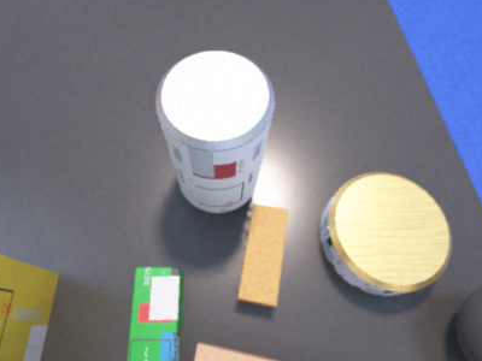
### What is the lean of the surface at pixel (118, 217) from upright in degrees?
90 degrees

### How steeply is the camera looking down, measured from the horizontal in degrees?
69 degrees

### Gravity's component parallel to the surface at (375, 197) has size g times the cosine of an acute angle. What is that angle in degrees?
90 degrees

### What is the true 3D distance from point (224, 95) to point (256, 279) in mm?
134 millimeters

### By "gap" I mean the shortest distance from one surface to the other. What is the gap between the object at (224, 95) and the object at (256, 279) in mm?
7 millimeters

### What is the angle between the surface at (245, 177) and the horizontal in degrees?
90 degrees

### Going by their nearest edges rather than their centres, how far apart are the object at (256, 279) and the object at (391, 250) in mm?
27 millimeters

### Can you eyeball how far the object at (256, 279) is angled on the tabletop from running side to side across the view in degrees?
80 degrees

